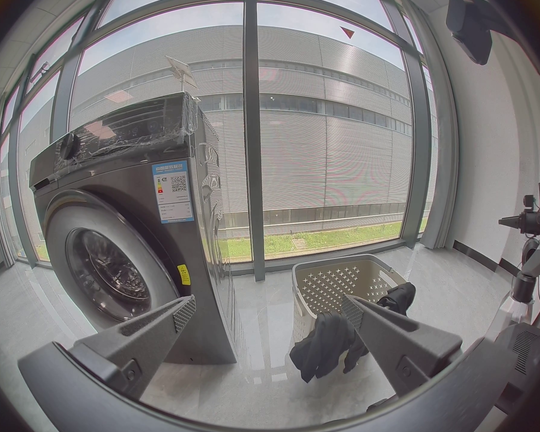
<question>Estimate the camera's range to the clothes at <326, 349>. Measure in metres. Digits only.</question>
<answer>0.296</answer>
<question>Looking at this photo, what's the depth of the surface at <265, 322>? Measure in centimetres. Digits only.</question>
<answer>66.1</answer>
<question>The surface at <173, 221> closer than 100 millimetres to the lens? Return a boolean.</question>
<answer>False</answer>
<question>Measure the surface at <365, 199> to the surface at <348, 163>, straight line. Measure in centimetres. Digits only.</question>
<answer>32.7</answer>
